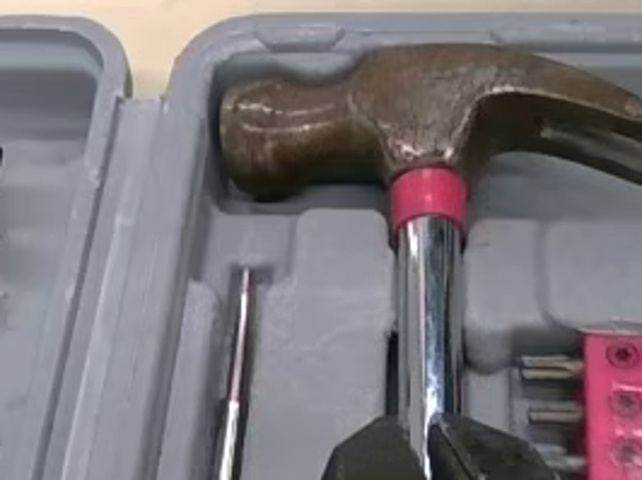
<question>I'd like the distance from the camera to the pink grip at (428,198).</question>
<answer>0.149 m.</answer>
<question>When you look at this picture and think about how far things are from the camera, which would you say is nearer, the point at (640,203) or the thin metal screwdriver shaft at (228,408)?</question>
<answer>The thin metal screwdriver shaft at (228,408).</answer>
<question>The point at (423,264) — depth?</question>
<answer>0.144 m.</answer>
<question>How far away from the viewer does the point at (534,186) sit?</question>
<answer>0.163 m.</answer>
<question>I'm checking: the point at (237,404) further than 0.3 m from the camera?</question>
<answer>No.</answer>
<question>Along the viewing direction, how far away is the point at (78,182)?</question>
<answer>0.160 m.</answer>
